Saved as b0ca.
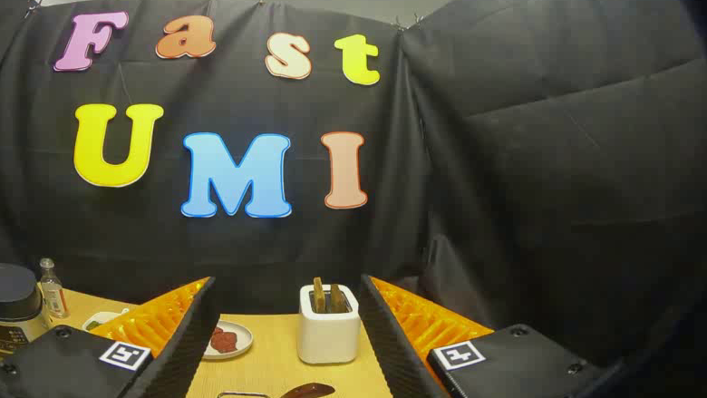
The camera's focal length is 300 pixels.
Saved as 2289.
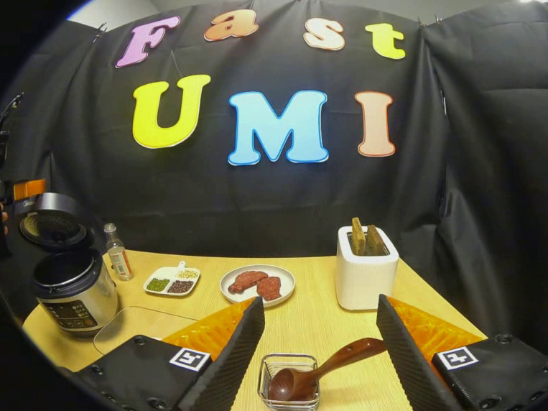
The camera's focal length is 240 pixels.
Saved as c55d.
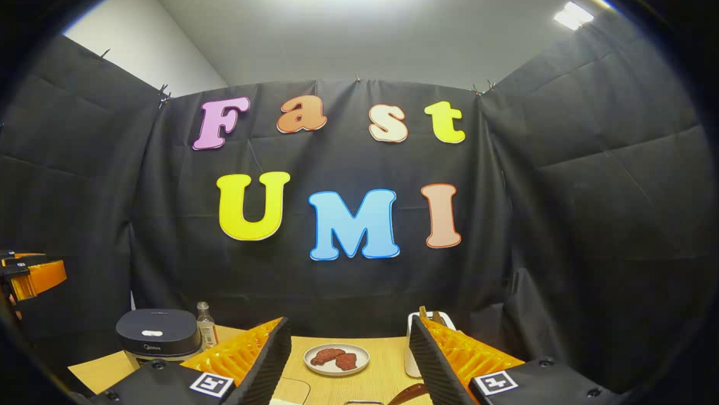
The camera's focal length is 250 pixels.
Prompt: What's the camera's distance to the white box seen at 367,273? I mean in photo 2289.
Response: 425 mm.

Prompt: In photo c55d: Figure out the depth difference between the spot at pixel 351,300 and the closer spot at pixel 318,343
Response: 216 mm.

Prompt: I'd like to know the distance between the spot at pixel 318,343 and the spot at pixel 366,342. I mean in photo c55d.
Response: 187 mm.

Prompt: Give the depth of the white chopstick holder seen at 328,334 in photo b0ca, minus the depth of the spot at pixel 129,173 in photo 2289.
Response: -315 mm.

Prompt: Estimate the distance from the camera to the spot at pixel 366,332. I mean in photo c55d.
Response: 967 mm.

